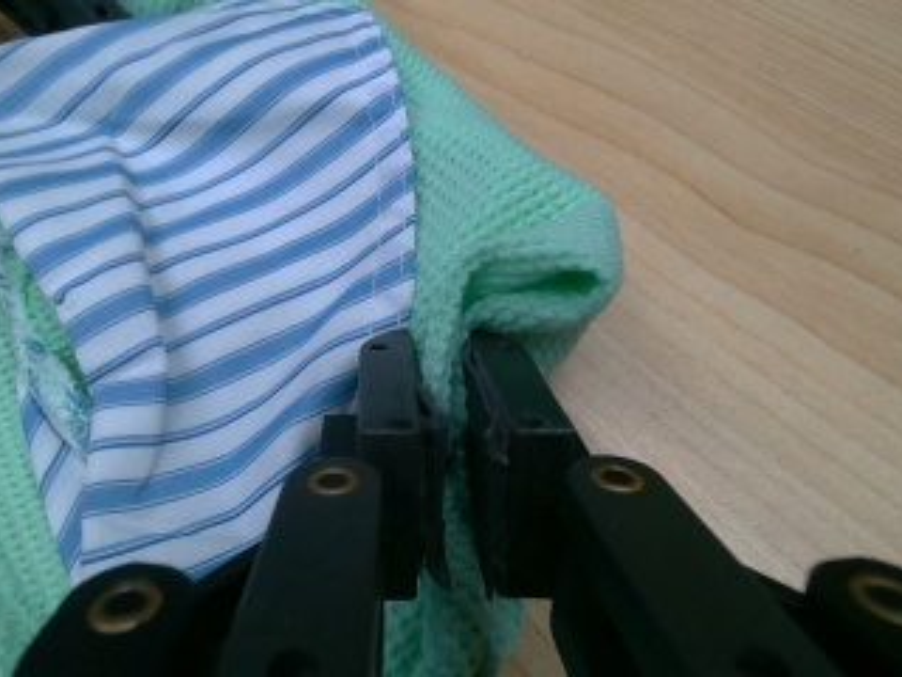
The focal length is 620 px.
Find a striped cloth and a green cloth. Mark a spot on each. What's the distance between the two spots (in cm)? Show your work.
Striped cloth: at (147, 162), depth ≈ 12.7 cm
Green cloth: at (520, 263), depth ≈ 9.4 cm
Offset in the image plane ≈ 7.4 cm
Depth offset = 12.7 − 9.4 = 3.3 cm
Total distance = √(offset in the image plane² + depth offset²) = √(7.4² + 3.3²) = 8.1 cm
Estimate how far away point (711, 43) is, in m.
0.16
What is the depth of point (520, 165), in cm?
10.4
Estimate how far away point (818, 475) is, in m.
0.11
